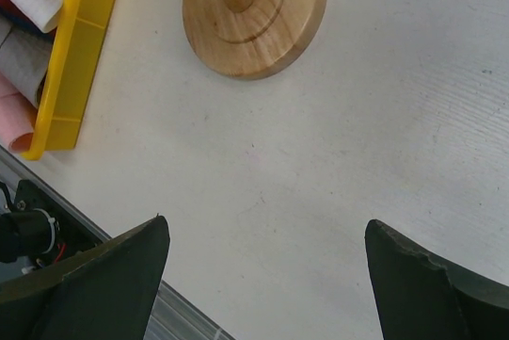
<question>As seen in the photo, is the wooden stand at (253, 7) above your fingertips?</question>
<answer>yes</answer>
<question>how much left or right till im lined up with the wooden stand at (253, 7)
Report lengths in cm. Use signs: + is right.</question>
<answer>-2.1</answer>
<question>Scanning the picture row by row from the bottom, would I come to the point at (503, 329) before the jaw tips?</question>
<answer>yes</answer>
